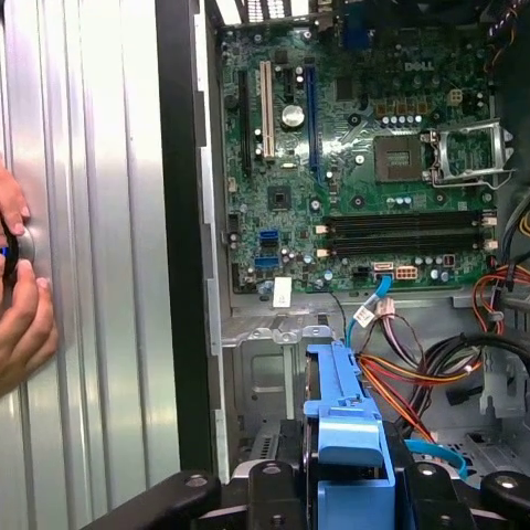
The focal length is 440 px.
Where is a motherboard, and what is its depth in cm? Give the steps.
Location: (337, 209)
Endpoints: (355, 35), (361, 288)
Span in pixels = √((361 - 355)² + (288 - 35)²) = 253 px
Real span ≈ 22.8 cm
Distance from the camera = focal length × real span / span in pixels = 440 × 22.8 / 253 = 39.7 cm
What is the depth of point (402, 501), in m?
0.11
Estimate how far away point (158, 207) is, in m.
0.42
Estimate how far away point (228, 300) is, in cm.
39.4
